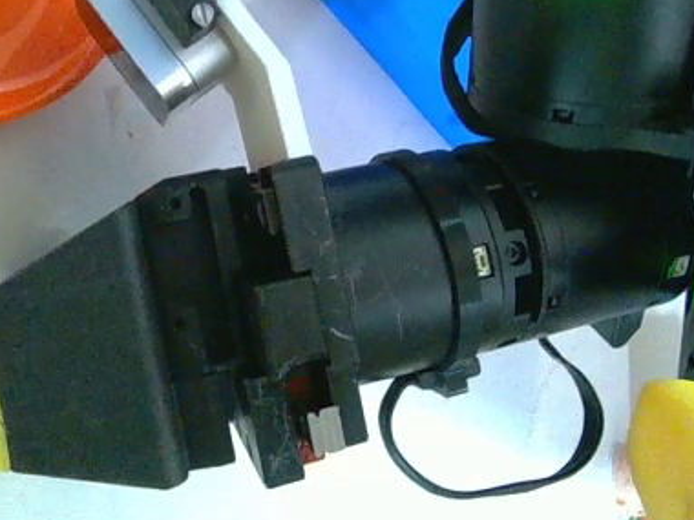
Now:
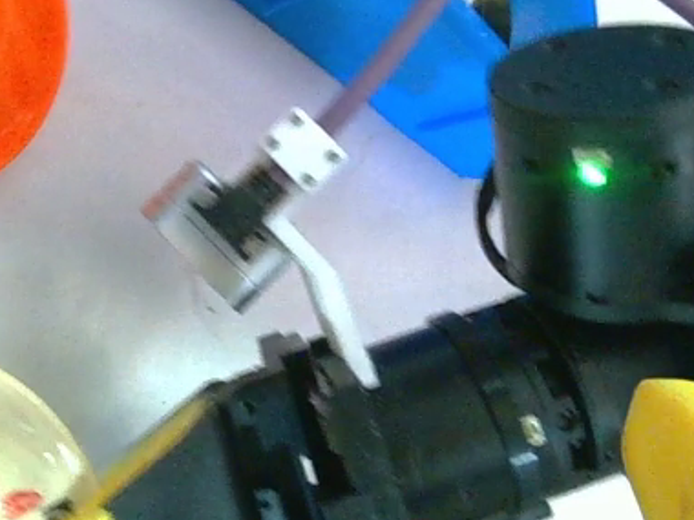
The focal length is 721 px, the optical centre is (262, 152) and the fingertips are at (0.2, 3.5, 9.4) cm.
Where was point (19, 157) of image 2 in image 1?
[76, 89]
